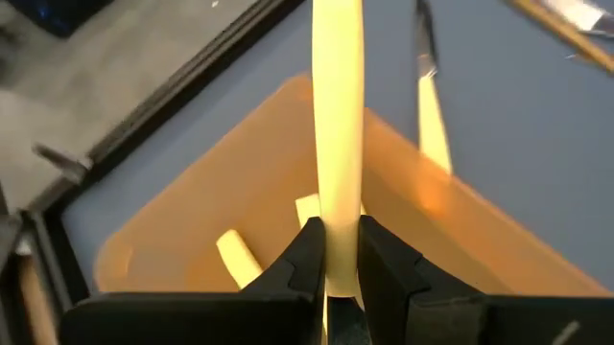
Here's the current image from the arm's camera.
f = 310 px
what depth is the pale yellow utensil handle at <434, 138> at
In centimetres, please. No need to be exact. 22 cm
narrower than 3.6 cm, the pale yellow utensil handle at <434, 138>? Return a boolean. true
